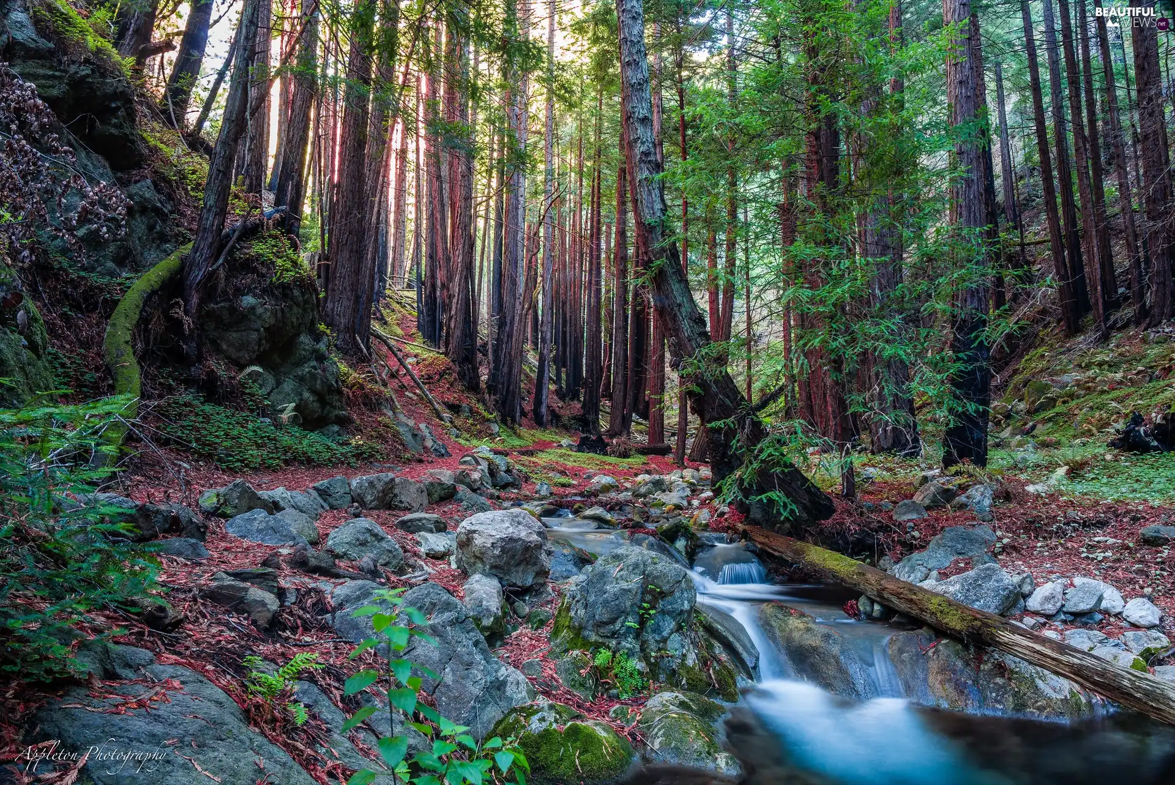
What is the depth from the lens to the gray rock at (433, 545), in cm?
581.6
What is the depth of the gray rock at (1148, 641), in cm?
466.8
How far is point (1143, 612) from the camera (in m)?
4.98
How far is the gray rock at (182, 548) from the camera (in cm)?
395.3
